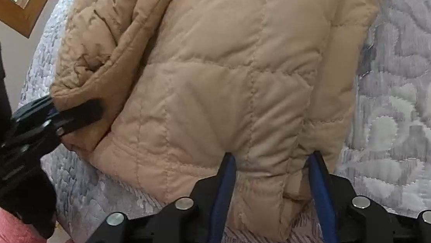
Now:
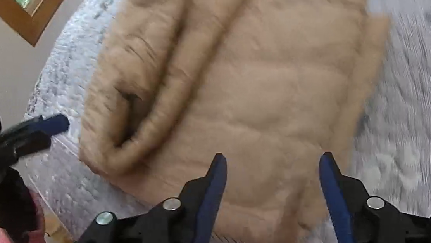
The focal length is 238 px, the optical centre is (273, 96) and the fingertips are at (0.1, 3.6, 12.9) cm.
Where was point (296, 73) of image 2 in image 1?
out of view
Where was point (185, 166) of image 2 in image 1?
[139, 124]
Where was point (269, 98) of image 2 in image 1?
[232, 21]
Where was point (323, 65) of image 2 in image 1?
out of view
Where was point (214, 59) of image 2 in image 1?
out of view
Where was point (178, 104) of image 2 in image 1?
[132, 52]
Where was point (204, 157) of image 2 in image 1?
[158, 110]
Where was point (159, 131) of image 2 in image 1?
[112, 85]
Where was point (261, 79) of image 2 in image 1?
[222, 1]
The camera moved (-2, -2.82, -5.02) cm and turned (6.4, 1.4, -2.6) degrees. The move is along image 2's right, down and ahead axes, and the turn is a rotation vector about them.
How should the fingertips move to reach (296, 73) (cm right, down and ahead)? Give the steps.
Same point in image 1: out of view, so can't triangulate
Estimated depth ≈ 17.7 cm
Right of the camera = (x − centre x) × depth ÷ focal length = (296 − 273) × 17.7 ÷ 238 = 1.7 cm
Down from the camera = (y − centre y) × depth ÷ focal length = (73 − 96) × 17.7 ÷ 238 = -1.7 cm
Offset = (right, down, depth) − fingertips = (1.7, -1.7, 17.7) − (0.1, 3.6, 12.9) = (1.6, -5.3, 4.8) cm
Would closing now pinch that exact spot? no
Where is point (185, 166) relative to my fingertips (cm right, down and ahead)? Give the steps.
Same point in image 1: (139, 124)
Lens distortion: too large to triangulate
Estimated depth ≈ 18.2 cm
Right of the camera ≈ -7.2 cm
Down from the camera ≈ 5.7 cm
Offset = (right, down, depth) − fingertips = (-7.2, 5.7, 18.2) − (0.1, 3.6, 12.9) = (-7.3, 2.1, 5.3) cm
Would closing now pinch that exact spot? no
